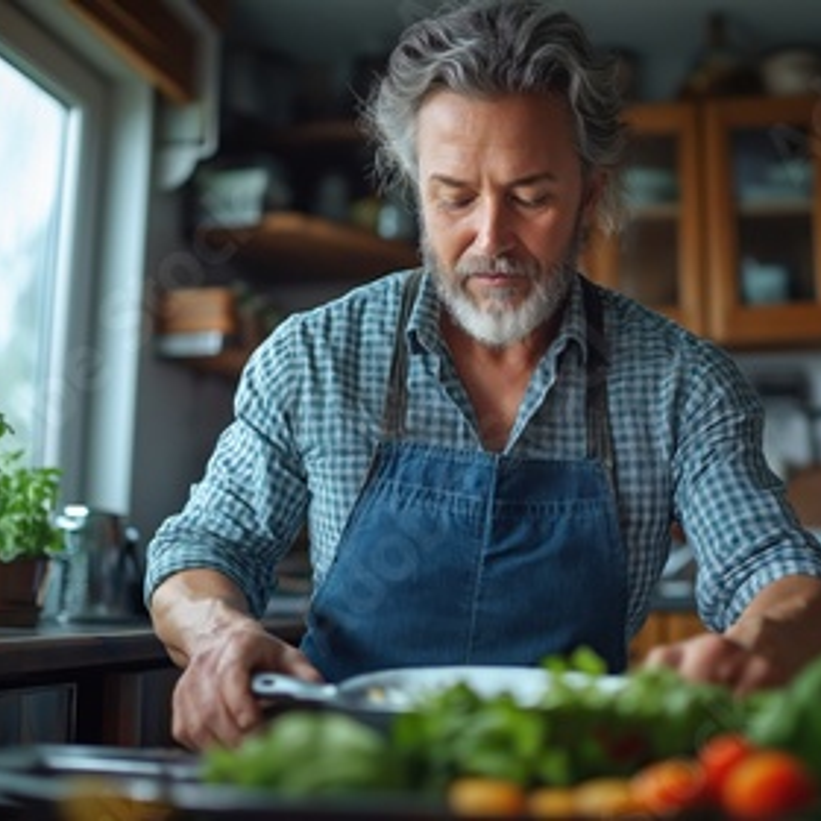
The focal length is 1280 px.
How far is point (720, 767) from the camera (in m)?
0.497
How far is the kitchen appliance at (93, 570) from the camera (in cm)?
188.6
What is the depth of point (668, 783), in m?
0.478
